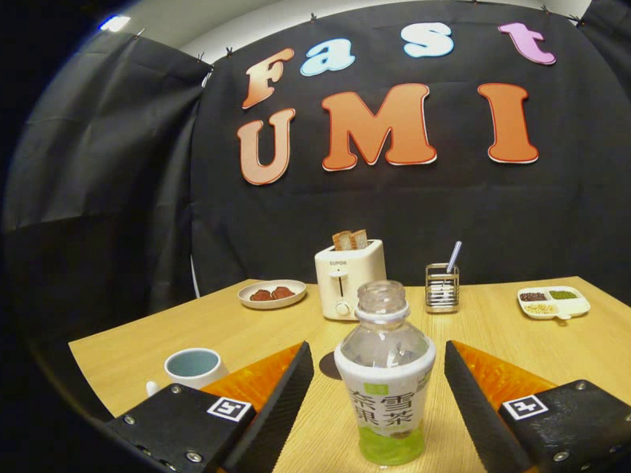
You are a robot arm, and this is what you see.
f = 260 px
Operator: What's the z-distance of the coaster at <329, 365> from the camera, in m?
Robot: approximately 0.329 meters
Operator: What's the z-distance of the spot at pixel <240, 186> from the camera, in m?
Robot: approximately 0.977 meters
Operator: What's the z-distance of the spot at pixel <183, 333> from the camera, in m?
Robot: approximately 0.478 meters
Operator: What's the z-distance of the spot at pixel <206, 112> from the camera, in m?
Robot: approximately 1.112 meters
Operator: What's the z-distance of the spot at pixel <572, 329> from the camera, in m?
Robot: approximately 0.241 meters
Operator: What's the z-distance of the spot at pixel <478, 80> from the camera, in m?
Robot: approximately 0.537 meters
